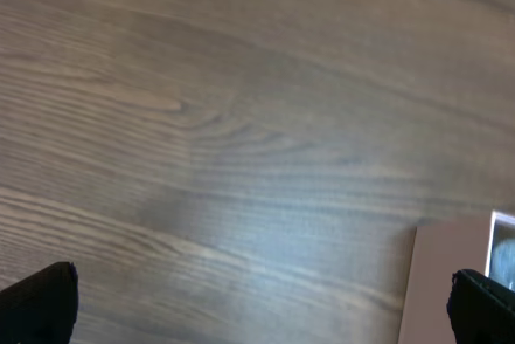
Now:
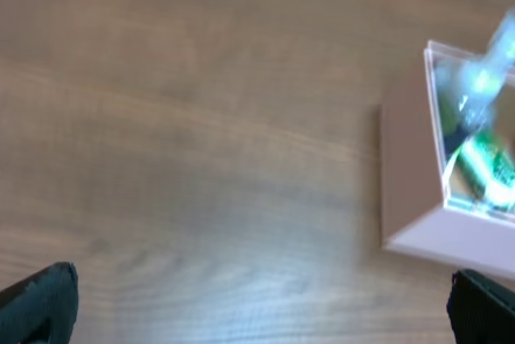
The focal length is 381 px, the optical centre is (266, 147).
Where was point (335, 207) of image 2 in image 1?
out of view
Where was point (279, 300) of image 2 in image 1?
out of view
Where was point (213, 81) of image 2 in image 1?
[206, 191]
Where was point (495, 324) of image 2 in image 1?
on the gripper
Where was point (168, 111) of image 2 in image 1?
[146, 242]
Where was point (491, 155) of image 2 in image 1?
out of view
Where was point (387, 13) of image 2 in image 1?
[456, 60]
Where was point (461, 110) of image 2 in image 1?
out of view
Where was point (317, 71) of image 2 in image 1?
[343, 169]
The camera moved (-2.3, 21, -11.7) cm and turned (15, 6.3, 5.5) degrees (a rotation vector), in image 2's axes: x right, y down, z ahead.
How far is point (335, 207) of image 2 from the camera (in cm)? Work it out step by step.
Same point in image 1: out of view, so can't triangulate
Depth: about 38.2 cm
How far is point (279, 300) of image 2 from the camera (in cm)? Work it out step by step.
Same point in image 1: out of view, so can't triangulate
Depth: about 32.1 cm
